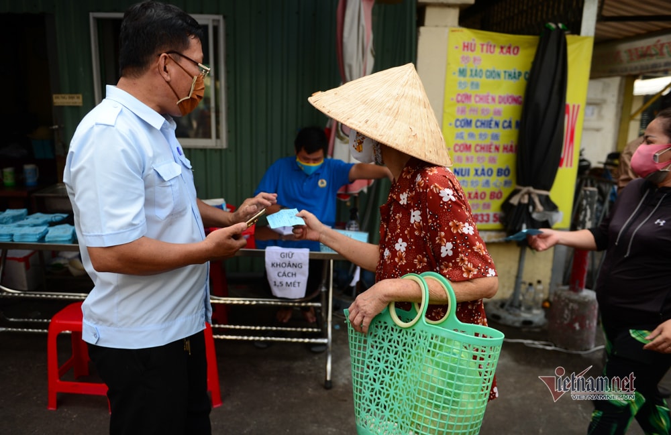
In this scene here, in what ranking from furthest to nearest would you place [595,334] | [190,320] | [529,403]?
[595,334] > [529,403] > [190,320]

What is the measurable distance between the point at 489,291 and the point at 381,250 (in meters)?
0.45

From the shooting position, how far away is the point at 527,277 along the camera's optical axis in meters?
5.17

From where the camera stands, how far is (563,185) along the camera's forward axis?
4961 millimetres

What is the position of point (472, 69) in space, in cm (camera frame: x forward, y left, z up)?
(465, -133, 144)

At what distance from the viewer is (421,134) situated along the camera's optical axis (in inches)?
63.6

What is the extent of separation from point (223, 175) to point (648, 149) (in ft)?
13.7

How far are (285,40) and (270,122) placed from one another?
882 mm

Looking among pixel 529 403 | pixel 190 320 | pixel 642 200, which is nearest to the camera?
pixel 190 320

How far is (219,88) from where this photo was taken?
521 centimetres

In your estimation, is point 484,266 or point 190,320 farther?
point 190,320

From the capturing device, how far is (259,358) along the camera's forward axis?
13.2 ft

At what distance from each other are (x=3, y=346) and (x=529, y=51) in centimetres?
545

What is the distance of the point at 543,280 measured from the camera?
205 inches

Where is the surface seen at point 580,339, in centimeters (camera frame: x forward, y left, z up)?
(432, -220, -110)

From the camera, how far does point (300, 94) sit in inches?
208

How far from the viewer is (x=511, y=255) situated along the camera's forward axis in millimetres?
5094

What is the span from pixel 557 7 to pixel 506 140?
1.62m

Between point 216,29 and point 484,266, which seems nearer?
point 484,266

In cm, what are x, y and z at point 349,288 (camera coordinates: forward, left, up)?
(529, -16, -78)

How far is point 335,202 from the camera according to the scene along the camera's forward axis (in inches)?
176

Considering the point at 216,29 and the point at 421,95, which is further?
the point at 216,29

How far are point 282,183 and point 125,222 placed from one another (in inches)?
113
